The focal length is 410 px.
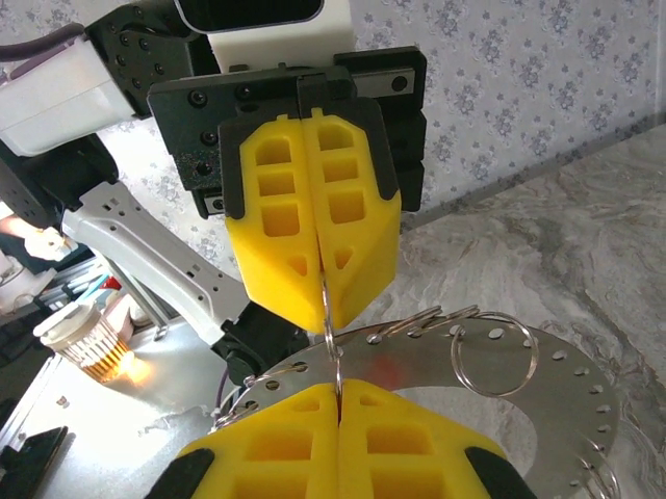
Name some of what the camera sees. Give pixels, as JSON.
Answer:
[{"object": "keyring", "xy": [456, 366]}]

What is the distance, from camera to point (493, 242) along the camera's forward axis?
610 mm

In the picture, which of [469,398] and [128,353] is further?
[128,353]

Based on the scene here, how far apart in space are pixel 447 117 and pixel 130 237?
535 millimetres

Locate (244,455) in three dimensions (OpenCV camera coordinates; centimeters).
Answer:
(-1.4, 3.3, 6.4)

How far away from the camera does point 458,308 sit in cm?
53.1

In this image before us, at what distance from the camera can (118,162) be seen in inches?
25.75

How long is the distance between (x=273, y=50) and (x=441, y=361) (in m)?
0.127

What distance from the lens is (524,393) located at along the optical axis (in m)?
0.137

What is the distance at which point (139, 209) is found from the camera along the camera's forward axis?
42.8 cm

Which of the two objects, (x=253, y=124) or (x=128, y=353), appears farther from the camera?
(x=128, y=353)

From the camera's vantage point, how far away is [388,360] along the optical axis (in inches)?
5.36

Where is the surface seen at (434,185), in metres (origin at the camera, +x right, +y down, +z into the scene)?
(0.185, -0.120, 0.753)

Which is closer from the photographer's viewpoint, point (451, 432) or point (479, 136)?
point (451, 432)

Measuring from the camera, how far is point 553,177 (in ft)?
2.256

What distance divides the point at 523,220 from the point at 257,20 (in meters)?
0.584

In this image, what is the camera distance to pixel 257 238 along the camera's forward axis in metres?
0.109

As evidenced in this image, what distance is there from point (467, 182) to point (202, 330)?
0.553 meters
